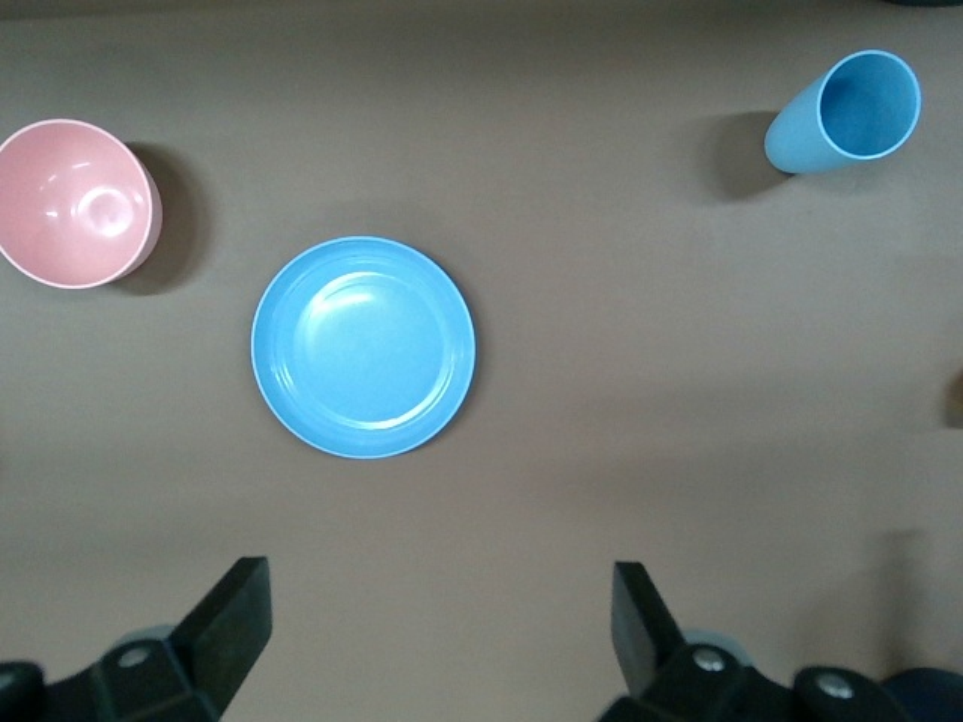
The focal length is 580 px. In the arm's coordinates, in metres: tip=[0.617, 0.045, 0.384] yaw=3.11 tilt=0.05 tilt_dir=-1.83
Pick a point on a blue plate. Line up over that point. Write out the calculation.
Blue plate: at (363, 337)
Going straight down, the gripper lands at: (466, 397)
Offset right in the image ≈ -0.093 m
Offset up in the image ≈ 0.058 m
Image right, in the arm's axes = (cos(yaw), sin(yaw)) = (cos(3.11), sin(3.11)) = (-1.000, 0.032)
Image up, in the arm's axes = (-sin(yaw), cos(yaw)) = (-0.032, -1.000)
Move = offset right · image right + offset up · image up = -0.093 · (-1.000, 0.032) + 0.058 · (-0.032, -1.000) = (0.091, -0.061) m
Target = tip + move = (0.617, 0.045) + (0.091, -0.061) = (0.708, -0.016) m
Length of the move = √(0.091² + (-0.061)²) = 0.110 m
Lined up before moving (within 0.02 m)? 0.110 ≥ 0.02, so no
